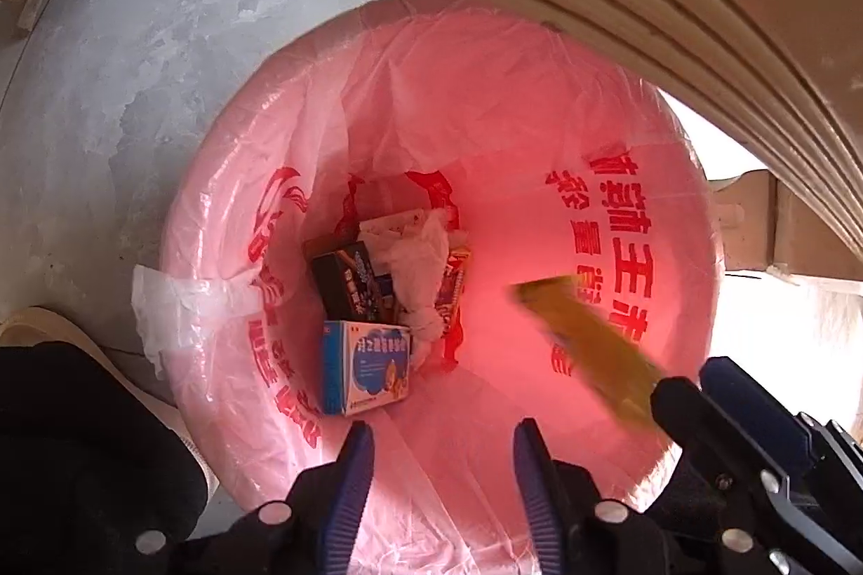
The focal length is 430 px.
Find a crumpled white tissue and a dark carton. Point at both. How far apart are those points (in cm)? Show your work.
Crumpled white tissue: pixel (417, 270), depth ≈ 35.9 cm
Dark carton: pixel (346, 284), depth ≈ 33.2 cm
Difference in the image plane ≈ 5.5 cm
Depth difference = 35.9 - 33.2 = 2.7 cm
Straight-line distance = √(difference in the image plane² + depth difference²) = √(5.5² + 2.7²) = 6.1 cm
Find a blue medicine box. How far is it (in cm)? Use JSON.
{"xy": [368, 367], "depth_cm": 29.5}
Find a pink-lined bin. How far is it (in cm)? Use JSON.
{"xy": [224, 214], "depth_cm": 12.5}
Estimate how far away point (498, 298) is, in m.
0.365
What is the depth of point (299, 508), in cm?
8.5
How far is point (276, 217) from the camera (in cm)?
21.8
